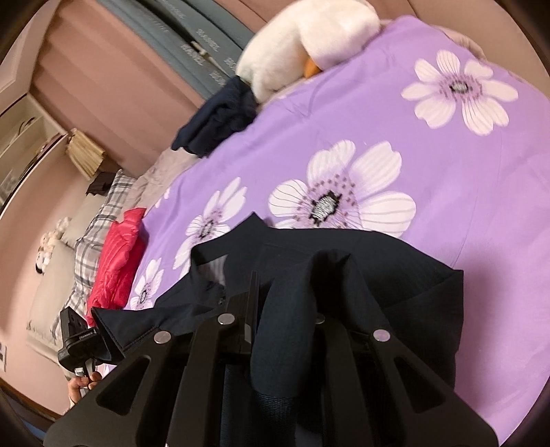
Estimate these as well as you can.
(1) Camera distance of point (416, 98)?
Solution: Depth: 25.4 centimeters.
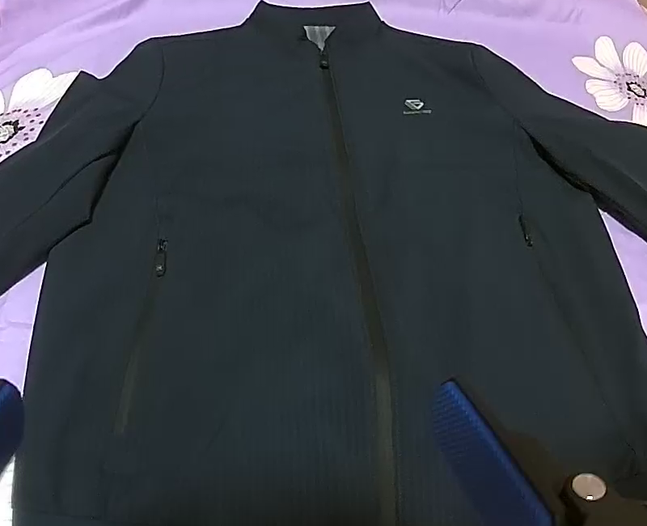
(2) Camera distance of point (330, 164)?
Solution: Depth: 46.5 centimeters.
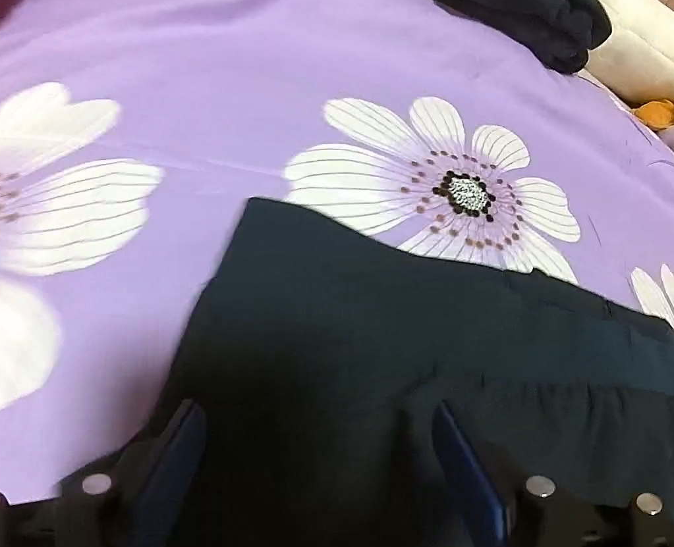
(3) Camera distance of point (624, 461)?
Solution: Depth: 15.7 centimeters.
